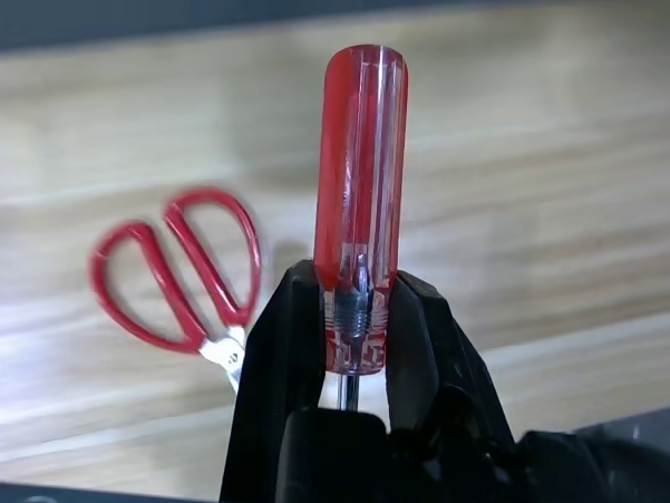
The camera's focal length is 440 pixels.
Estimate how far from the lens the red scissors at (201,260) is.
1) 0.255 m
2) 0.117 m
1
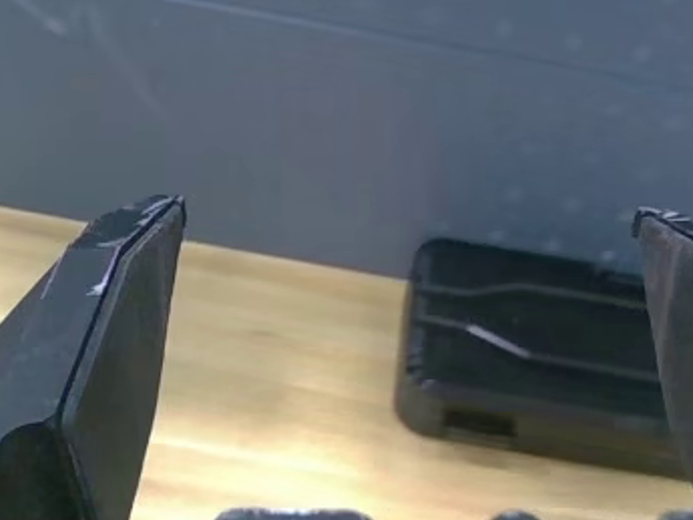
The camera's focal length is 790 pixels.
Estimate how far from the lens the surface at (613,139) is.
1) 0.528 m
2) 0.304 m
2
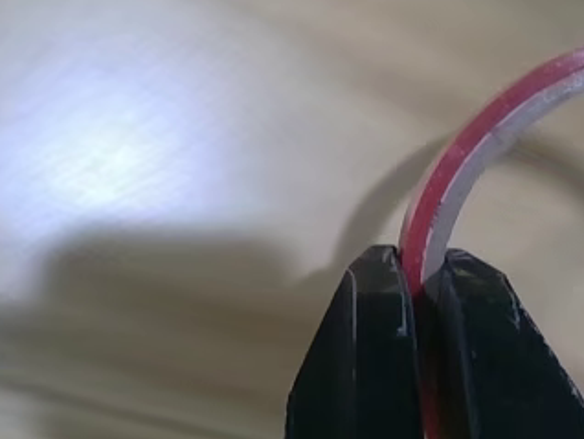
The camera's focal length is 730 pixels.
Estimate how far from the lens the surface at (555,226) is.
1) 0.192 m
2) 0.637 m
3) 0.350 m
1
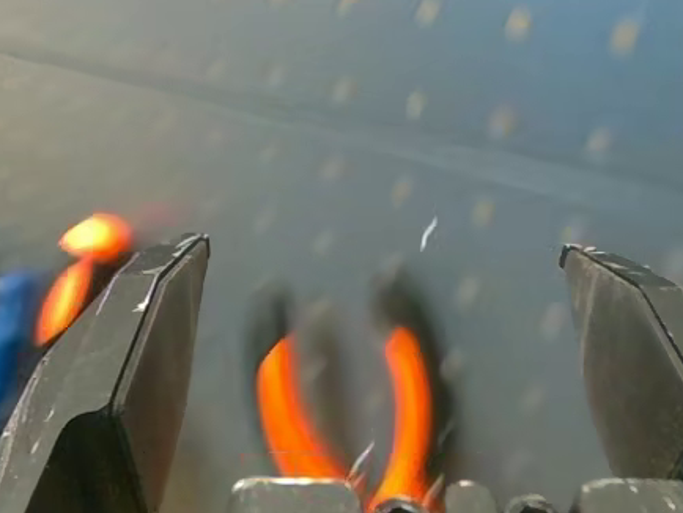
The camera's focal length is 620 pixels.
Estimate how far from the lens the pliers at (411,403) is.
1) 0.287 m
2) 0.192 m
3) 0.429 m
2
